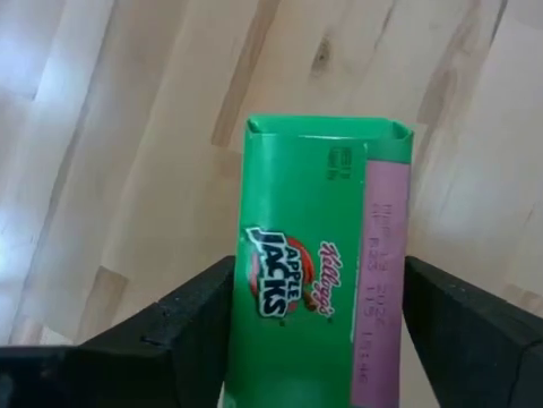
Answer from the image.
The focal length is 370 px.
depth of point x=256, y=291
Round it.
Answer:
I'd say 3 inches.
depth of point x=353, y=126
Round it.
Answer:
I'd say 3 inches.
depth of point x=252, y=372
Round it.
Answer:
I'd say 3 inches.
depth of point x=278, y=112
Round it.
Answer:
I'd say 8 inches.
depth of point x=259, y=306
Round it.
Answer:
I'd say 3 inches.
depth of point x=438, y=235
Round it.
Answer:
I'd say 7 inches.
